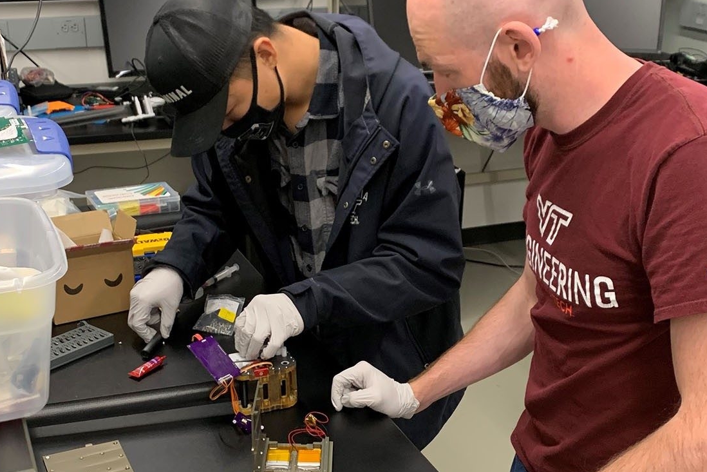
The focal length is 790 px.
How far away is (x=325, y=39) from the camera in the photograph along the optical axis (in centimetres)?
149

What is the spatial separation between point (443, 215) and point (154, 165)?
7.44ft

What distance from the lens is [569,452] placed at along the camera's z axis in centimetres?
111

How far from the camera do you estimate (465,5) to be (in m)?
1.00

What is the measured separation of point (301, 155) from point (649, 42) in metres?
2.48

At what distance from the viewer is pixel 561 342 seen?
110 centimetres

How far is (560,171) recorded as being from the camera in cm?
104

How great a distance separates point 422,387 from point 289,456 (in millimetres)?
300

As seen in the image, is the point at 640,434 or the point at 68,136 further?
the point at 68,136

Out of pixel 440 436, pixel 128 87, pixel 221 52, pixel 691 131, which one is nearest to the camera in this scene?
pixel 691 131

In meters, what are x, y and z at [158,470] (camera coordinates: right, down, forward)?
(-0.27, 0.32, 1.08)

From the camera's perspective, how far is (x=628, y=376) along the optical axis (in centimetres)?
101

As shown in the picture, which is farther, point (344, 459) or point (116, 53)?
point (116, 53)

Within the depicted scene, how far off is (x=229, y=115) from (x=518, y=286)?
0.60 metres

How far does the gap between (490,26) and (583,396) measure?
502mm

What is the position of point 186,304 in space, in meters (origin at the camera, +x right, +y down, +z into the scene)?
(-0.33, 0.14, 1.58)

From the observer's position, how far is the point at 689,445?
856mm

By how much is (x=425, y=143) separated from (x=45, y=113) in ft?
6.30

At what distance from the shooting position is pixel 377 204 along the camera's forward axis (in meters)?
1.42

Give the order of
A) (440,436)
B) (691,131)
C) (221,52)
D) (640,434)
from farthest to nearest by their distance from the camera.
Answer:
1. (440,436)
2. (221,52)
3. (640,434)
4. (691,131)

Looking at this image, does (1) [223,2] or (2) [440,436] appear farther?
(2) [440,436]

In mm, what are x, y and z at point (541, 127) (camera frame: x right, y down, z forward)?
(262, -152, 1123)

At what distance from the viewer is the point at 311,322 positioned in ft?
4.35
